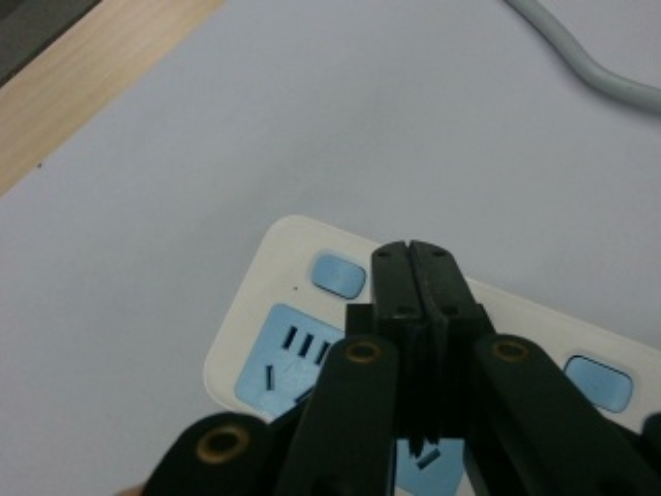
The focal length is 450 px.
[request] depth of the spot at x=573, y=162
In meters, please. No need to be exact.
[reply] approximately 0.17 meters
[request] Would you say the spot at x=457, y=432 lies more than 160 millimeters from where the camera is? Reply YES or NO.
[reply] NO
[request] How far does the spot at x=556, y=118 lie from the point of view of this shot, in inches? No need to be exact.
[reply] approximately 7 inches
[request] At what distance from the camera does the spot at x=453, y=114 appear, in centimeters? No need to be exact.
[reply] approximately 19 centimeters
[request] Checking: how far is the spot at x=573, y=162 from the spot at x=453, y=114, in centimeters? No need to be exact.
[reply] approximately 5 centimeters
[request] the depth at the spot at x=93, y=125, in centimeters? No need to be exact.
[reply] approximately 25 centimeters
